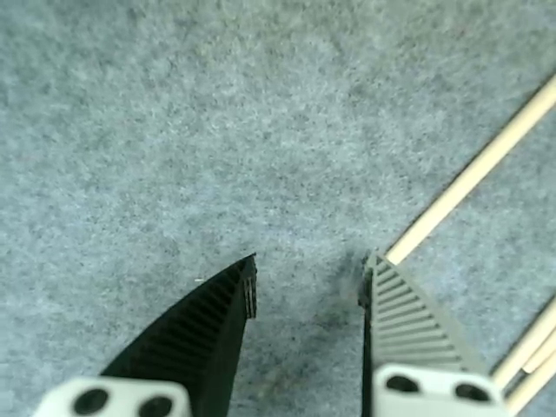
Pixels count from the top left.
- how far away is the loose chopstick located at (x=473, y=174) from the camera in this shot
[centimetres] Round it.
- 12 cm
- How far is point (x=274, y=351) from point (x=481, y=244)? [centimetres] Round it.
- 8 cm
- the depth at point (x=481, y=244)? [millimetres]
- 130 mm
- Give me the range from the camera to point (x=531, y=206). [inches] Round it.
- 5 in
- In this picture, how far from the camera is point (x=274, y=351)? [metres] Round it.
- 0.15 m
